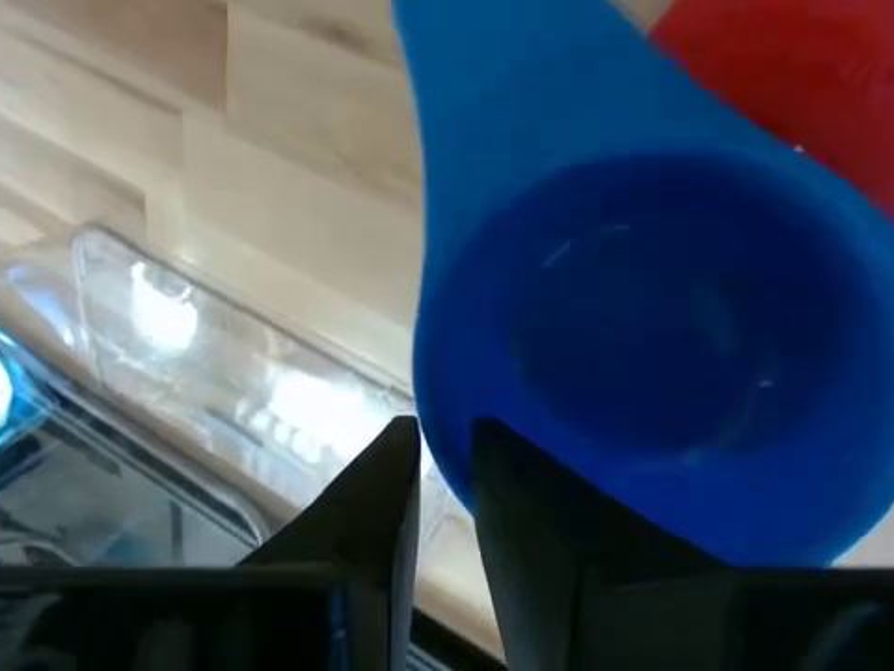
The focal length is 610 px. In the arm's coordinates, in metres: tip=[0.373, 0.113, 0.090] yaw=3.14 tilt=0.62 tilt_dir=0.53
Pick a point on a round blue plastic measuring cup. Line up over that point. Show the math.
Round blue plastic measuring cup: at (671, 355)
Where the gripper would land: (523, 348)
Error right in the image ~ 0.029 m
Error up in the image ~ 0.000 m
Image right, in the arm's axes = (cos(yaw), sin(yaw)) = (cos(3.14), sin(3.14)) = (-1.000, 0.002)
Image up, in the arm's axes = (-sin(yaw), cos(yaw)) = (-0.002, -1.000)
Move = error right * image right + error up * image up = 0.029 * (-1.000, 0.002) + 0.000 * (-0.002, -1.000) = (-0.029, 0.000) m
Goal = tip + move = (0.373, 0.113) + (-0.029, 0.000) = (0.344, 0.113) m
Length of the move = sqrt((-0.029)**2 + 0.000**2) = 0.029 m
Lined up to begin with (within 0.02 m)? 0.029 >= 0.02, so no
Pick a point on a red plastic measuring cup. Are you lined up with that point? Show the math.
Red plastic measuring cup: at (811, 84)
Where the gripper would land: (523, 348)
Error right in the image ~ 0.037 m
Error up in the image ~ 0.047 m
Image right, in the arm's axes = (cos(yaw), sin(yaw)) = (cos(3.14), sin(3.14)) = (-1.000, 0.002)
Image up, in the arm's axes = (-sin(yaw), cos(yaw)) = (-0.002, -1.000)
Move = error right * image right + error up * image up = 0.037 * (-1.000, 0.002) + 0.047 * (-0.002, -1.000) = (-0.037, -0.047) m
Goal = tip + move = (0.373, 0.113) + (-0.037, -0.047) = (0.336, 0.066) m
Length of the move = sqrt((-0.037)**2 + (-0.047)**2) = 0.060 m
Lined up (within 0.02 m)? 0.060 >= 0.02, so no
